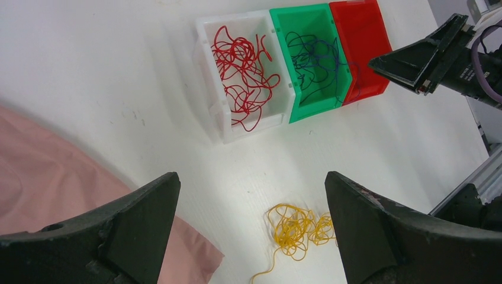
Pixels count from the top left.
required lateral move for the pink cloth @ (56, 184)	Left.
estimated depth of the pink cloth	32.4 cm.
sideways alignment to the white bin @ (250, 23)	Left: 0.4 cm.
